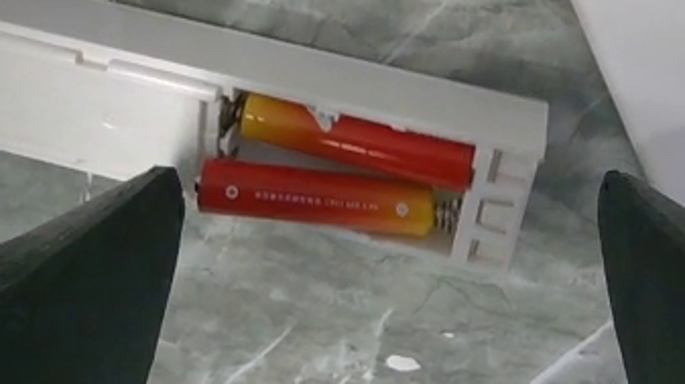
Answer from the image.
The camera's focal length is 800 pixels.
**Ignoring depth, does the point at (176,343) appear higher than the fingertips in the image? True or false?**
False.

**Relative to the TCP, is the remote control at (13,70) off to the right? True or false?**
False.

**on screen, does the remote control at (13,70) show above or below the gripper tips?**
In the camera image, the remote control at (13,70) is above the gripper tips.

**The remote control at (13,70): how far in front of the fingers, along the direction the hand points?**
Along the tool axis, the remote control at (13,70) sits beyond the tool tip by 18 millimetres.

